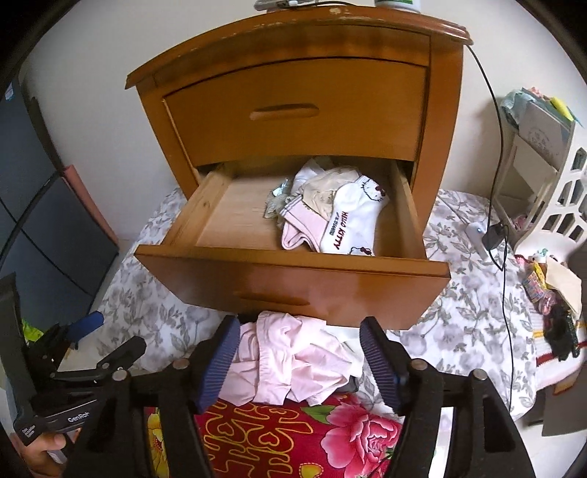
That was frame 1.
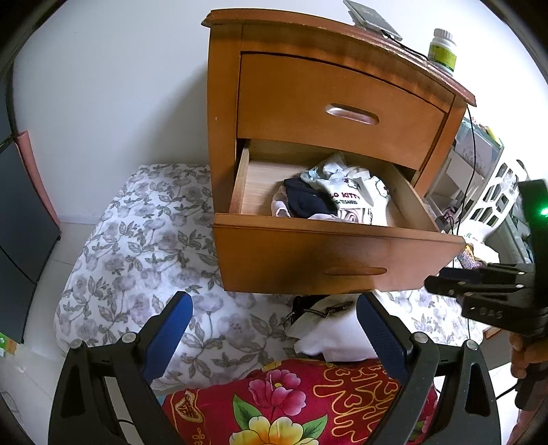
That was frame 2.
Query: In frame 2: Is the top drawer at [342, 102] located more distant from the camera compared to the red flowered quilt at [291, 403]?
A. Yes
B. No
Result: A
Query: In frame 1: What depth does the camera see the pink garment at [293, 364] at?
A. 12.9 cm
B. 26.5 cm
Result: B
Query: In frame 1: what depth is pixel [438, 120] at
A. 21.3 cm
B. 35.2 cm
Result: A
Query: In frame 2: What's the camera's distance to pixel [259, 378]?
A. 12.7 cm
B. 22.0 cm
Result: B
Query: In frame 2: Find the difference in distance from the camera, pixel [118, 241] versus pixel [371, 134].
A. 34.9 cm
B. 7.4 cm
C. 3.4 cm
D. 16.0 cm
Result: D
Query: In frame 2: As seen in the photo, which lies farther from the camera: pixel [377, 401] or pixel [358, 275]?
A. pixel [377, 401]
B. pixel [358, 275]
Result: B
